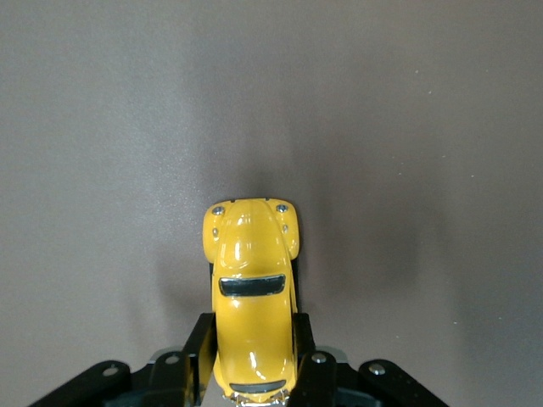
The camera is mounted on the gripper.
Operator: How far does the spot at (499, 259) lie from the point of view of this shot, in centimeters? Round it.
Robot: 19 centimeters.
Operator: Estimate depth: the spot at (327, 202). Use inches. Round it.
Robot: 7 inches.
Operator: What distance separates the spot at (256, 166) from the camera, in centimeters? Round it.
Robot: 17 centimeters.
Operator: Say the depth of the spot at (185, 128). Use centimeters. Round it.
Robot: 17 centimeters.
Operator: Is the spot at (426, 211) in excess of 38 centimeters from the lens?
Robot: No.
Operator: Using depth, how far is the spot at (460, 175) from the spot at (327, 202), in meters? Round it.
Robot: 0.08 meters.
